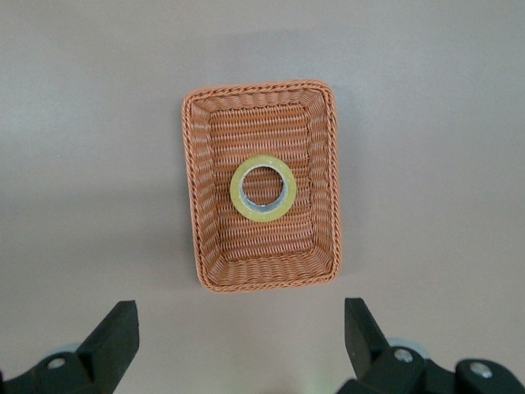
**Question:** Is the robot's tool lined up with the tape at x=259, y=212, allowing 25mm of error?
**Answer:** No

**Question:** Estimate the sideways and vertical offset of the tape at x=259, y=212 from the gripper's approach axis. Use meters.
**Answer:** 0.006 right; 0.049 down

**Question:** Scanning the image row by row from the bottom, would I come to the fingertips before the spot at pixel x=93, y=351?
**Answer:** No

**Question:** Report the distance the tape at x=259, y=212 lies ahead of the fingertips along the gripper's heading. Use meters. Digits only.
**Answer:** 0.427

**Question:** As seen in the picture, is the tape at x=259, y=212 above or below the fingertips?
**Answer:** Above

